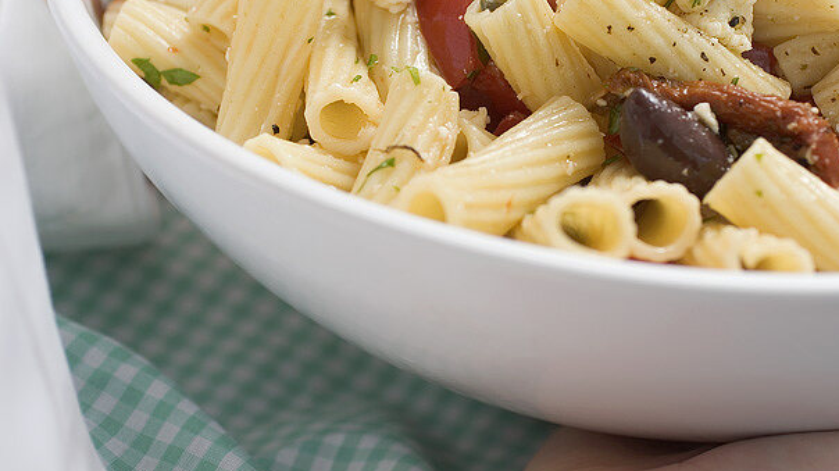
Prompt: Length of the black olive at (x=670, y=142) (longest side)?
Response: 23 mm

Prompt: To grasp the black olive at (x=670, y=142), what opening width is needed?
Response: 15 mm

Prompt: Camera distance of the pasta tube at (x=831, y=217)?
Response: 395 mm

